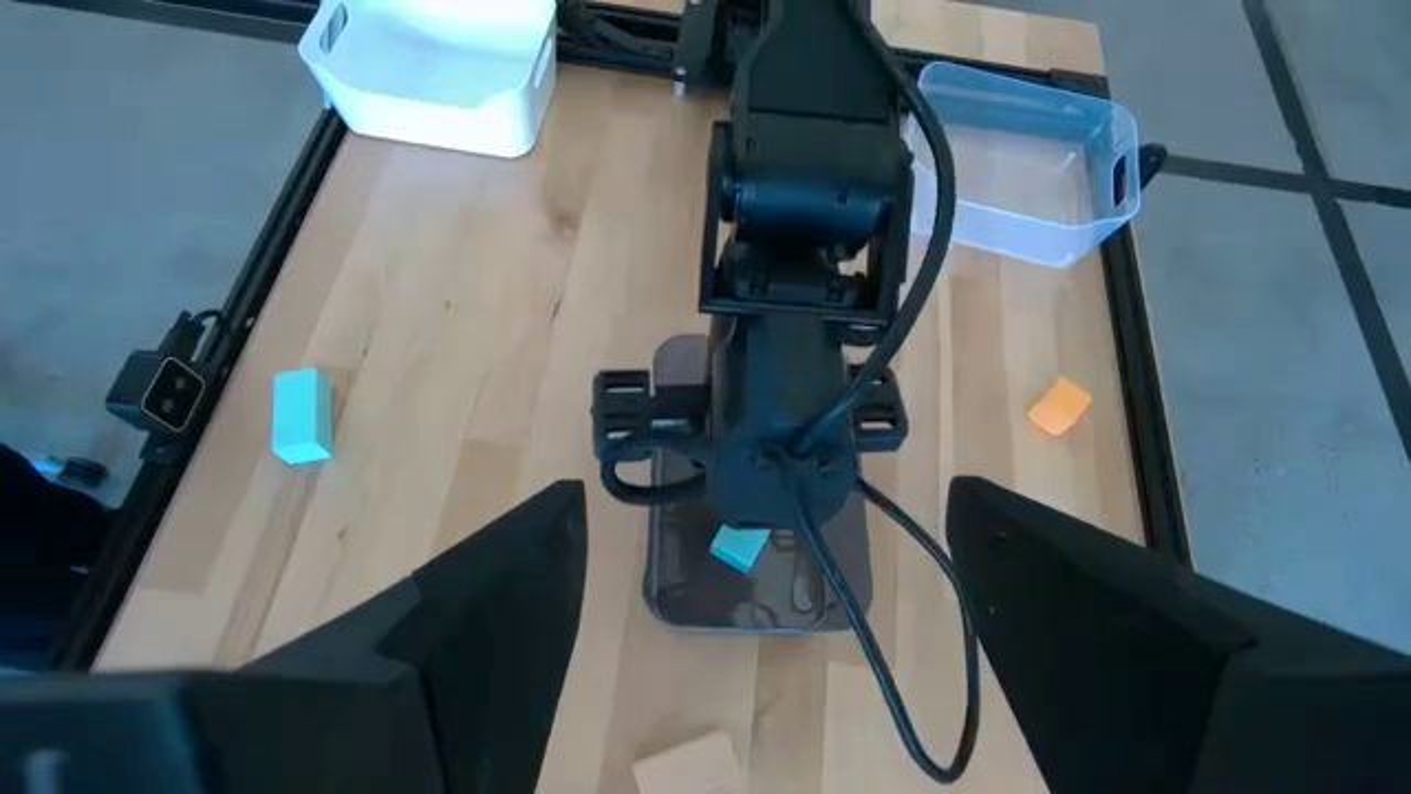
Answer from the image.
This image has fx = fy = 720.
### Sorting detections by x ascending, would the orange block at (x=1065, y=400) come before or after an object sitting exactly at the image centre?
after

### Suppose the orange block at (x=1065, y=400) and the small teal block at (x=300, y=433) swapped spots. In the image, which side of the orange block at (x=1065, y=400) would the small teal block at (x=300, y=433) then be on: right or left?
right

